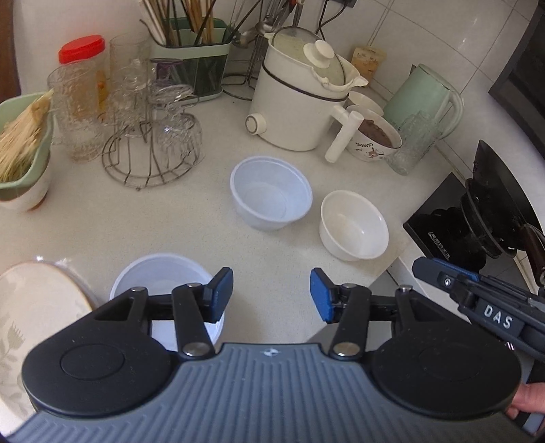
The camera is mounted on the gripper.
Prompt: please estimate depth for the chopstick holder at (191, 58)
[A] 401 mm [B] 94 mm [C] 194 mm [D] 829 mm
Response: [A]

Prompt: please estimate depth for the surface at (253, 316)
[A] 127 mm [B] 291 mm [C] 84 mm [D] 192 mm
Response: [B]

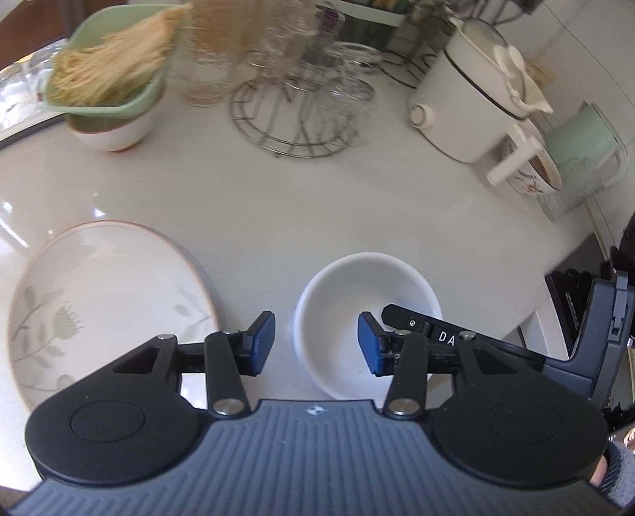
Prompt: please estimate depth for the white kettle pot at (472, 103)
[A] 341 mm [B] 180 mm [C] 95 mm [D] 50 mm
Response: [A]

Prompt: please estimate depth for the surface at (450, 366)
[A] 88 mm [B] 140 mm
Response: [A]

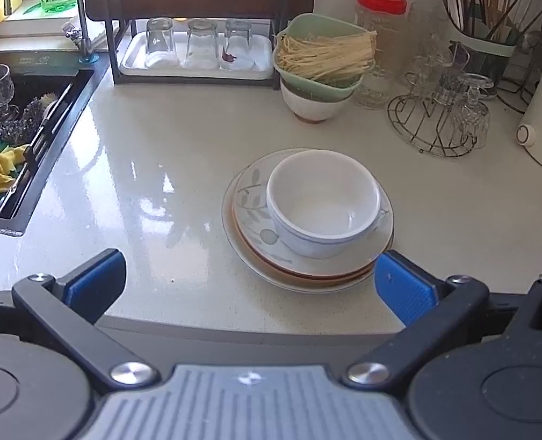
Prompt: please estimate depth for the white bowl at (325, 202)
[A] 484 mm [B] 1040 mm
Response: [A]

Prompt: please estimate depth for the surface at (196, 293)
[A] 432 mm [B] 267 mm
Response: [A]

